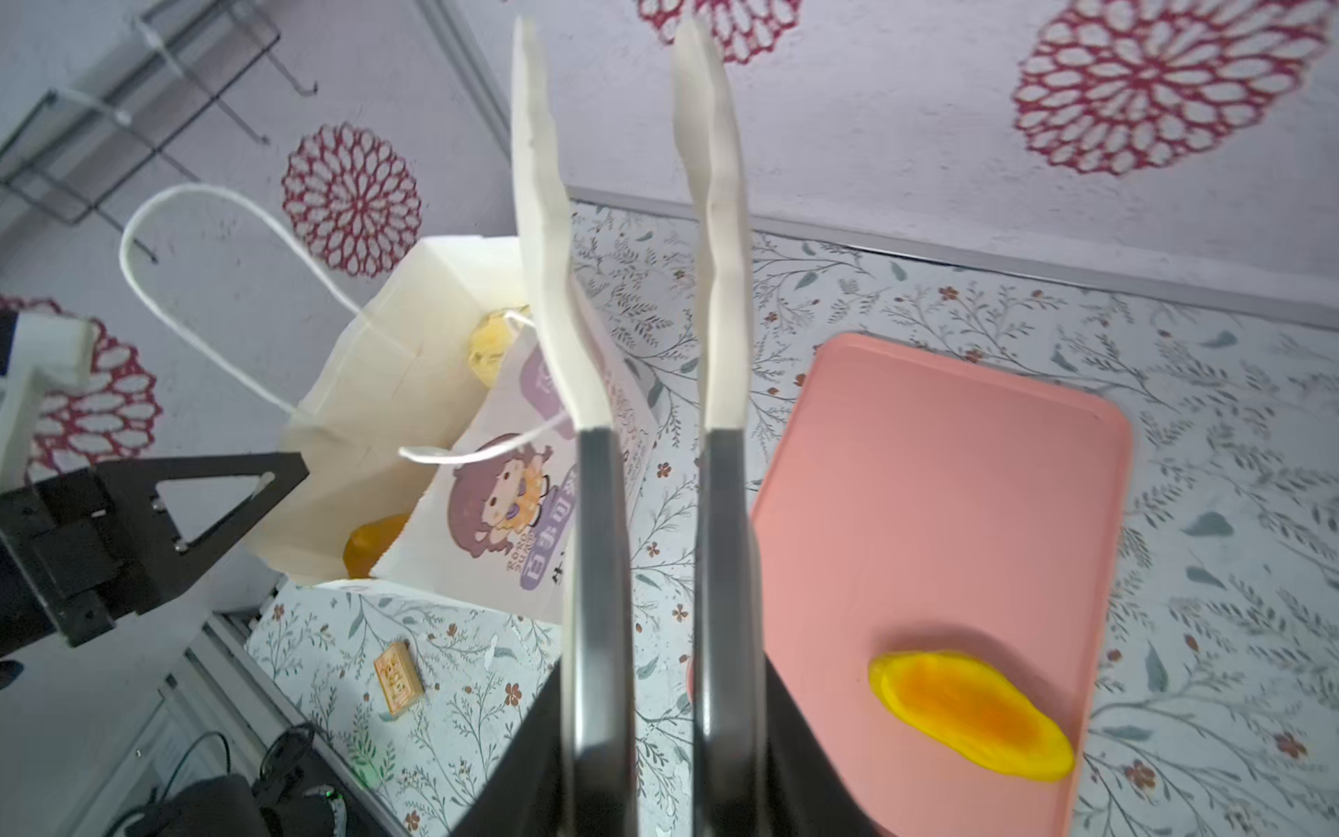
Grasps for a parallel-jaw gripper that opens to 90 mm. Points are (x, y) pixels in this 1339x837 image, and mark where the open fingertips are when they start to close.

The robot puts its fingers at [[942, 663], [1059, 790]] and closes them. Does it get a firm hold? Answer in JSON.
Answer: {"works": false, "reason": "finger_hits_object"}

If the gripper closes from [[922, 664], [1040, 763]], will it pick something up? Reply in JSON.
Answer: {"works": false, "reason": "too_narrow"}

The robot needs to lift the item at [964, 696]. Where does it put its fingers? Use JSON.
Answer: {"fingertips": [[944, 765], [974, 644]]}

